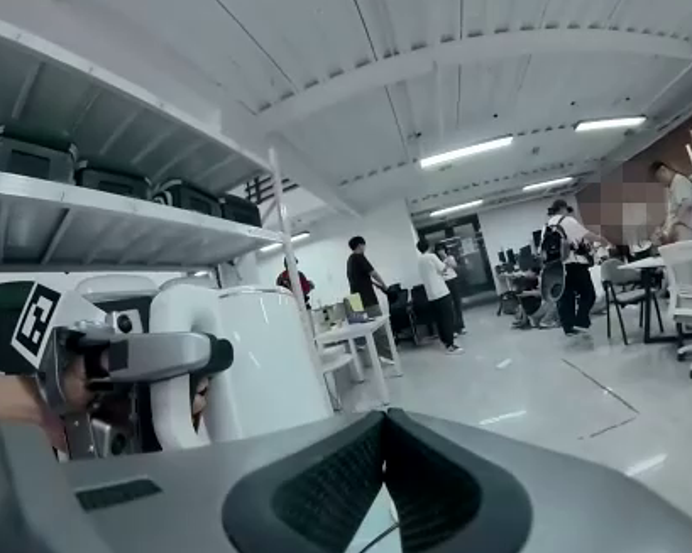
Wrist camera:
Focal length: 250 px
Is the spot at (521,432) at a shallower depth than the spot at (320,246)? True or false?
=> true
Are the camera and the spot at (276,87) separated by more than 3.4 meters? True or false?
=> false
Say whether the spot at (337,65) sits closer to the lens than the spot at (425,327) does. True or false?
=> true
